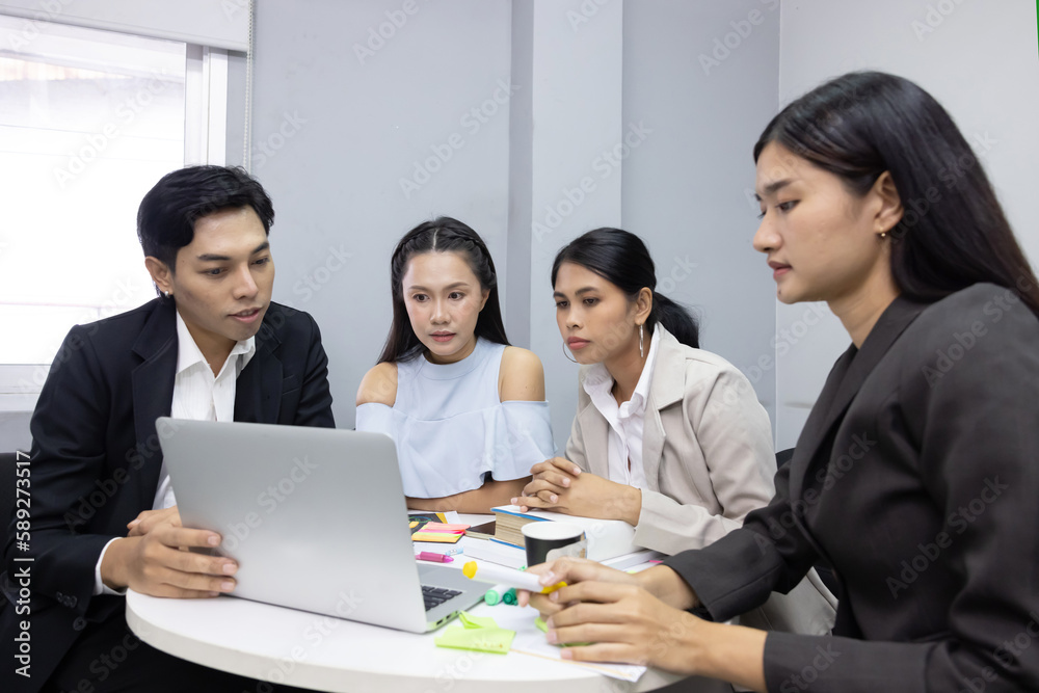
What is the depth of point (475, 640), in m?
0.91
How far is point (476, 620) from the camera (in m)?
0.98
